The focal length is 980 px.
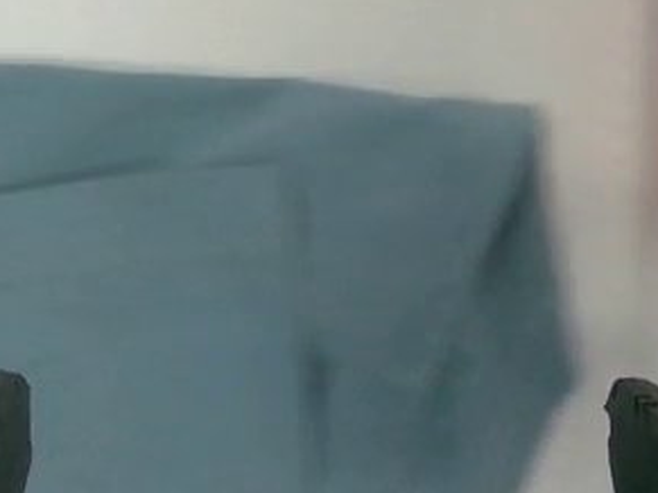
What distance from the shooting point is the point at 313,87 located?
0.958 feet

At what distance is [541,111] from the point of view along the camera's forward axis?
0.310 meters

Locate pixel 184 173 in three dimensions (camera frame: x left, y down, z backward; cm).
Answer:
(4.1, -2.1, -28.2)

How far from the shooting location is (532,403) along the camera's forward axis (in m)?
0.304

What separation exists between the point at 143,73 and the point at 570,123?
134 millimetres

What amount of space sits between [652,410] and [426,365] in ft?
0.561

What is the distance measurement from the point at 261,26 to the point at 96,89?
0.168ft

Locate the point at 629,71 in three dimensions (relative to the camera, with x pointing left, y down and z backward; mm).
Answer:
(-98, -57, -318)

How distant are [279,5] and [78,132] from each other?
6.9 cm

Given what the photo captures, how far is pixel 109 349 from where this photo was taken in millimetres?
274

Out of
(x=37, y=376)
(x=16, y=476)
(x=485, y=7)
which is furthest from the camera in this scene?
(x=485, y=7)

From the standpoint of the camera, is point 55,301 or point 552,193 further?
point 552,193

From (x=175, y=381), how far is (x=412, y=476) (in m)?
0.077

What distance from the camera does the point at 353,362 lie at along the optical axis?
0.955ft

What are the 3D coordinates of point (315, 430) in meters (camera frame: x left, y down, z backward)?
(0.004, 0.054, -0.287)

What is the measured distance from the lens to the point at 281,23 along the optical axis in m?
0.291

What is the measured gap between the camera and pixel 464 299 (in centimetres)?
30.0

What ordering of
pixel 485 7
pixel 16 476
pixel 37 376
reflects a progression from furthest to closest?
pixel 485 7 > pixel 37 376 > pixel 16 476

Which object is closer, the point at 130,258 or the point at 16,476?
the point at 16,476

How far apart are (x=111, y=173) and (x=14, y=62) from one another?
4.0 centimetres

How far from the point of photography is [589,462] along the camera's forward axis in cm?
30.8

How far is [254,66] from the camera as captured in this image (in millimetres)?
288

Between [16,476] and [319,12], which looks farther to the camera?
[319,12]
